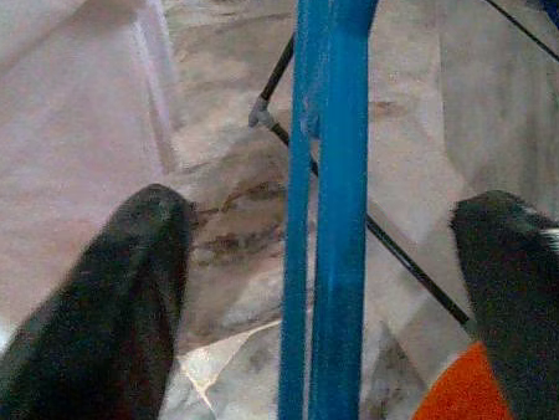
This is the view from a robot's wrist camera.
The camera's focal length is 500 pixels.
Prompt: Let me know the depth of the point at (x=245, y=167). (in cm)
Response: ~87.5 cm

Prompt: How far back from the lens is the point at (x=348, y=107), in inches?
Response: ~5.3 in

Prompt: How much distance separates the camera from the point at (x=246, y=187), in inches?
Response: ~34.0 in

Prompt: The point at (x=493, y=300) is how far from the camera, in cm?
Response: ~8.5 cm

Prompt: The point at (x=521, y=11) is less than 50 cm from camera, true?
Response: no

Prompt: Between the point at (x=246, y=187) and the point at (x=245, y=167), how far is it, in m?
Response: ~0.037 m

